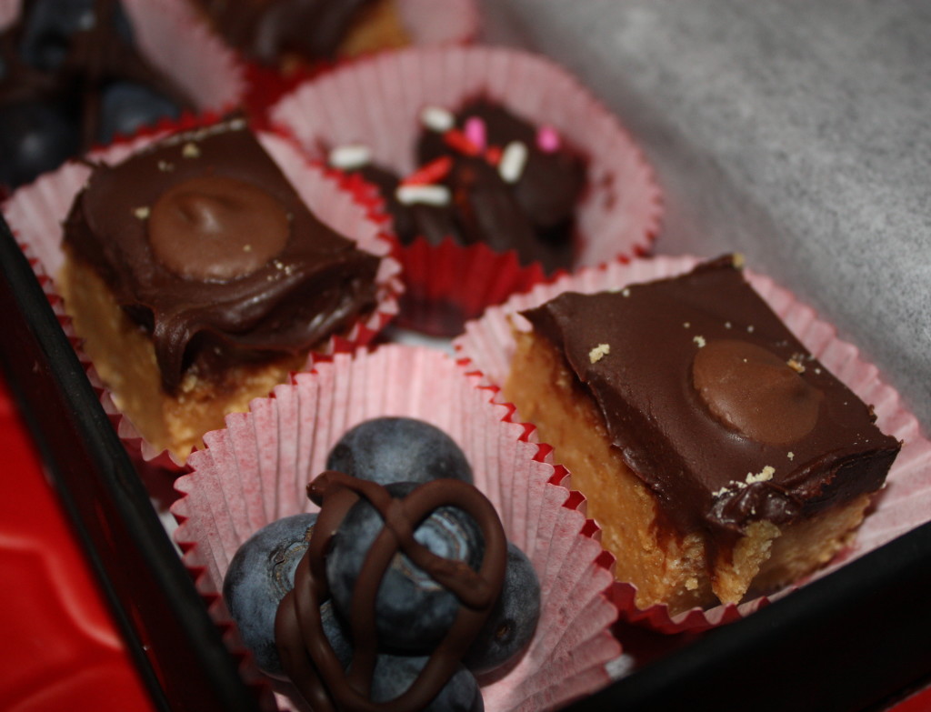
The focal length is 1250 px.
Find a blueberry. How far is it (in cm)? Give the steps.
Pixel: (403, 580)
Endpoints: (390, 485), (416, 653)
Size in the image = √((416 − 390)² + (653 − 485)²) = 170 px
Physical size ≈ 1.4 cm
Distance from the camera = focal length × physical size ÷ size in the image = 1250 × 1.4 ÷ 170 = 10.3 cm
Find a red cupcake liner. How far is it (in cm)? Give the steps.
Pixel: (495, 456)
Endpoints: (227, 419), (615, 608)
Size in the image = √((615 − 227)² + (608 − 419)²) = 432 px
Physical size ≈ 4.2 cm
Distance from the camera = focal length × physical size ÷ size in the image = 1250 × 4.2 ÷ 432 = 12.2 cm
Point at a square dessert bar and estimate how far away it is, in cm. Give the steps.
Pixel: (699, 433)
Endpoints: (537, 307), (845, 545)
Size in the image = √((845 − 537)² + (545 − 307)²) = 389 px
Physical size ≈ 3.7 cm
Distance from the camera = focal length × physical size ÷ size in the image = 1250 × 3.7 ÷ 389 = 11.9 cm
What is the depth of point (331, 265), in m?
0.129
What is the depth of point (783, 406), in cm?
11.8
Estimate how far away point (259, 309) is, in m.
0.125
